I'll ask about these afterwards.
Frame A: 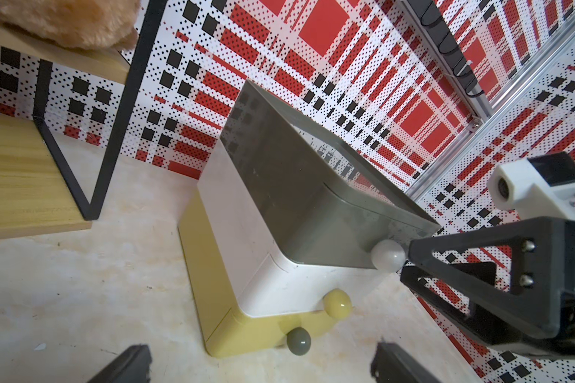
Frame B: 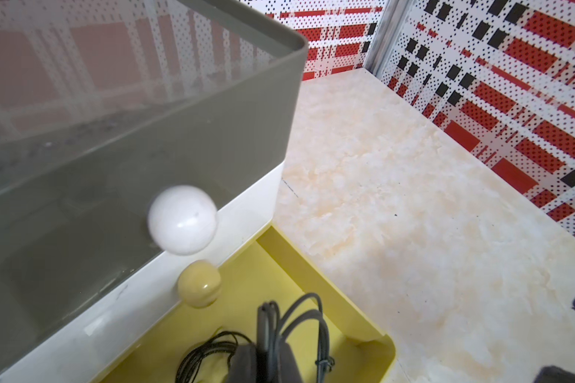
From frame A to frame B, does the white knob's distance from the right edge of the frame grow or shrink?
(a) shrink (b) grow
b

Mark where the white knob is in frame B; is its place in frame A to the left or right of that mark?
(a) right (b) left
a

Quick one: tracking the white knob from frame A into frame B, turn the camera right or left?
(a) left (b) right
a

